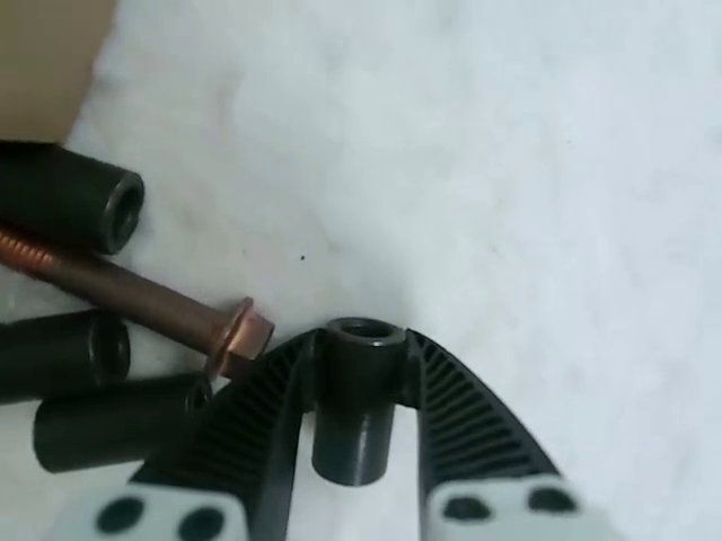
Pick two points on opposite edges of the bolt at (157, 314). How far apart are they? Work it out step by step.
True size ≈ 5.2 cm
Edges: (24, 274), (265, 347)
Size in the image = √((265 - 24)² + (347 - 274)²) = 252 px
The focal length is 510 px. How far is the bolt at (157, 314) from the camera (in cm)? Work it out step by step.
Distance = focal length · true size / size in the image = 510 · 5.2 / 252 = 10.5 cm
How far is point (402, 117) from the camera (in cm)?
11.3
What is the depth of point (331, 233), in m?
0.12
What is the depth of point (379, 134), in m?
0.11
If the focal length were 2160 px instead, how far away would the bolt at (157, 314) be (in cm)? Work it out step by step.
Distance = focal length · true size / size in the image = 2160 · 5.2 / 252 = 44.6 cm
